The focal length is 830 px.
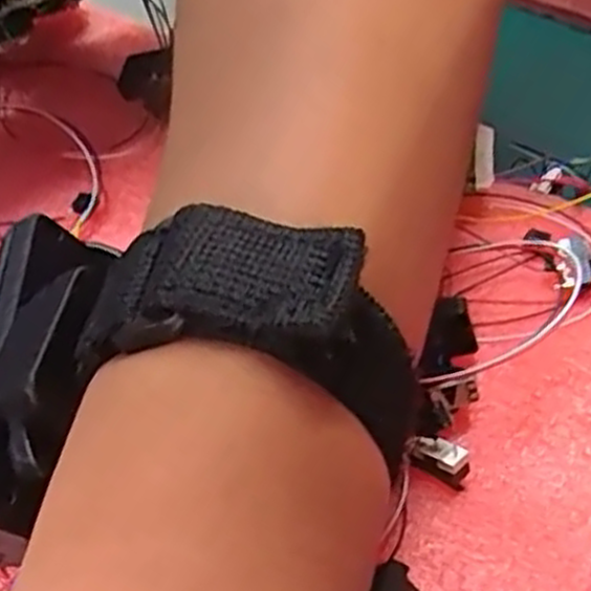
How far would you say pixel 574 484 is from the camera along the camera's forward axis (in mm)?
176

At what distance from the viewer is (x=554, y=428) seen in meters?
0.187

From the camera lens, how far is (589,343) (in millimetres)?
202

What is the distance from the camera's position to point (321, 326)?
121 millimetres

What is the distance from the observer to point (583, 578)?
161 mm

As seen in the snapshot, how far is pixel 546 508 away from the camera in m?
0.173

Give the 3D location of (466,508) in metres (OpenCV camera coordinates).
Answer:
(0.038, 0.047, 0.176)

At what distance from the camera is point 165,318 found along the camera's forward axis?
0.418 ft

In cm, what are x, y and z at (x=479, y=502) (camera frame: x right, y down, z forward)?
(4.1, 4.6, 17.7)

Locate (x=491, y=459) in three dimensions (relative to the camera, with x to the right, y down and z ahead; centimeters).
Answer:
(4.5, 3.8, 18.3)

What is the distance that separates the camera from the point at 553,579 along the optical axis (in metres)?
0.163

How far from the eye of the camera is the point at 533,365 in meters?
0.200
